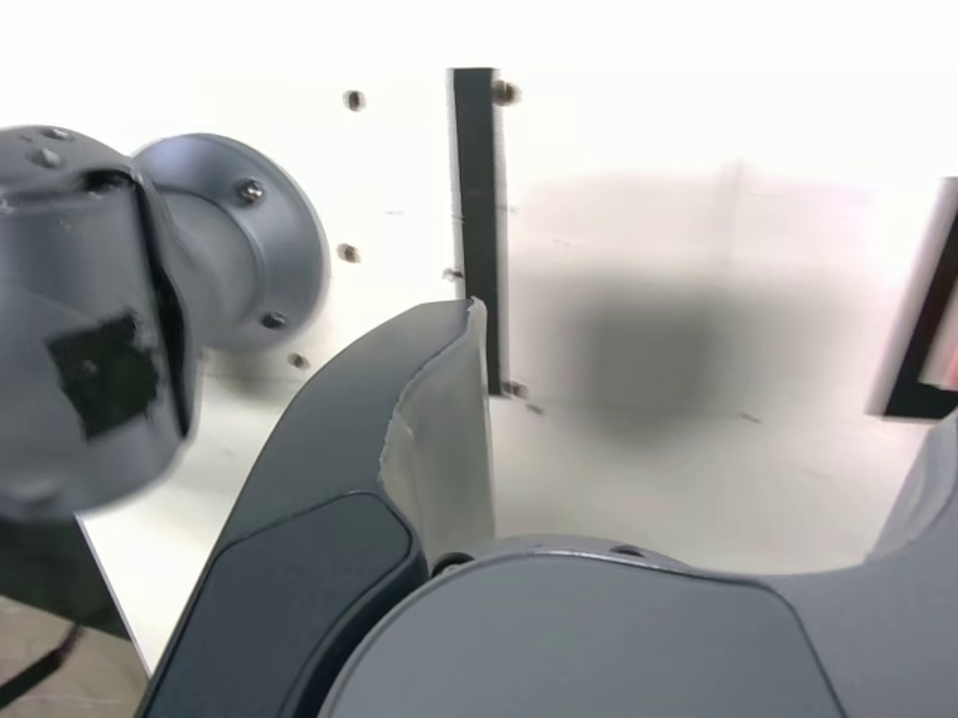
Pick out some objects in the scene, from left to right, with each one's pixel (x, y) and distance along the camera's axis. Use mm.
1. black rectangular strip: [476, 130], 239 mm
2. black rectangular strip: [909, 398], 259 mm

